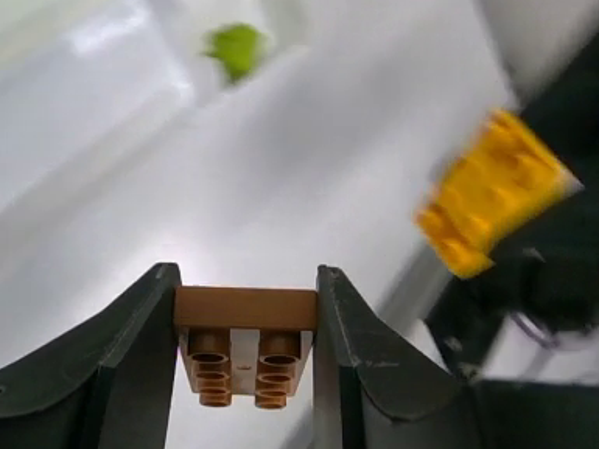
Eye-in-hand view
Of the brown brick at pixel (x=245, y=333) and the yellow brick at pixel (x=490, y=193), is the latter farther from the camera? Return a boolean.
true

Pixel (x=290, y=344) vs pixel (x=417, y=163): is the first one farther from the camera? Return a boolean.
false

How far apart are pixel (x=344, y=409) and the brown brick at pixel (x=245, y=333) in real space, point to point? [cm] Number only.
6.7

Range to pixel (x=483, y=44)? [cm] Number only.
69.5

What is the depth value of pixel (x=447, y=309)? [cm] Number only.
60.7

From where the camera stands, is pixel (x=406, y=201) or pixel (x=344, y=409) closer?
pixel (x=344, y=409)

